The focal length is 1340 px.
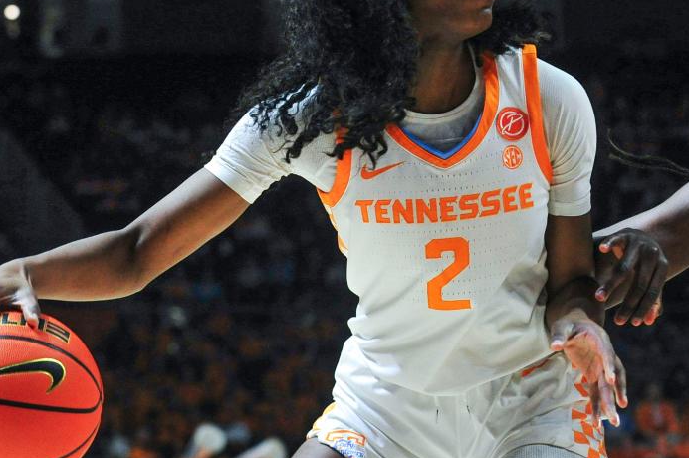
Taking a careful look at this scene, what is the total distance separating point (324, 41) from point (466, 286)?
0.68m

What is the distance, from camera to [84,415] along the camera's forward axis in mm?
3182

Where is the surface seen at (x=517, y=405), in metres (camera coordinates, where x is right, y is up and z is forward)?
(0.39, -0.40, 3.05)

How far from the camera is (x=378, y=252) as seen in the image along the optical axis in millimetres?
3061

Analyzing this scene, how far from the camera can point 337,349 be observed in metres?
15.2

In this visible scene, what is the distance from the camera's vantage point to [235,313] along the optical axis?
15.9 metres

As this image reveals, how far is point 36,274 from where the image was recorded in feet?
10.2

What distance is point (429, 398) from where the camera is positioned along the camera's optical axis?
3.05 metres

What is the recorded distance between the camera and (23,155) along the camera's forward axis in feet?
59.3

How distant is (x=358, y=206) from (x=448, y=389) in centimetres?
46

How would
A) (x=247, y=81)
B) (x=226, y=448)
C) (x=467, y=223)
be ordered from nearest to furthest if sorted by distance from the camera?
(x=467, y=223) < (x=226, y=448) < (x=247, y=81)

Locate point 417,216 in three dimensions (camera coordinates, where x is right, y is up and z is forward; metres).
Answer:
(0.17, 0.03, 3.01)

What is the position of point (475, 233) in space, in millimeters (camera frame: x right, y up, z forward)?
(295, -10, 3003)

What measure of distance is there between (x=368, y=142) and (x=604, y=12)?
37.9ft

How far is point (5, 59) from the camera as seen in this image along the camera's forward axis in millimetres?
15514

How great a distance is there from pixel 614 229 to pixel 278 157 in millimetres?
911

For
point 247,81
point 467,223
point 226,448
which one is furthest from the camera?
point 247,81

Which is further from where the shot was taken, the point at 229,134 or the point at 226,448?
the point at 226,448

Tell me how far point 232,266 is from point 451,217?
14.2 meters

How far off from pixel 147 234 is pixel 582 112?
1.06 m

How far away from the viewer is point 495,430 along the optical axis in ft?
9.99

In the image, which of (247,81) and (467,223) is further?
(247,81)
